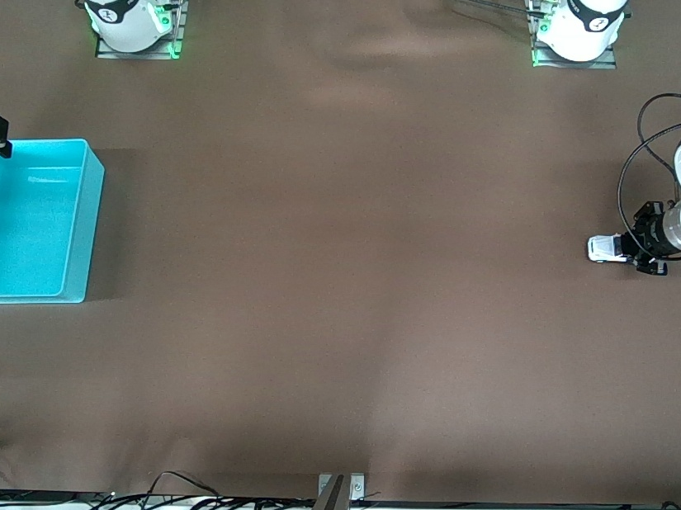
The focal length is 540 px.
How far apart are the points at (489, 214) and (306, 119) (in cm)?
45.0
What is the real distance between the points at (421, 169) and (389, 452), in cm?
57.5
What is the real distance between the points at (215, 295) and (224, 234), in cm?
12.8
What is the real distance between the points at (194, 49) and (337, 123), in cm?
38.8
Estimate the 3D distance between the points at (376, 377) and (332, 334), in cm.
11.8
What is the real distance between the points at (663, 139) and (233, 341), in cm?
101.3
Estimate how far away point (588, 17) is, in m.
1.14
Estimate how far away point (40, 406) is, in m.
1.00
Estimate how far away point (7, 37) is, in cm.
127.2
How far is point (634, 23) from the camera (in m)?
1.28
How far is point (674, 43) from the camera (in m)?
1.26
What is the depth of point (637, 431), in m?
0.99
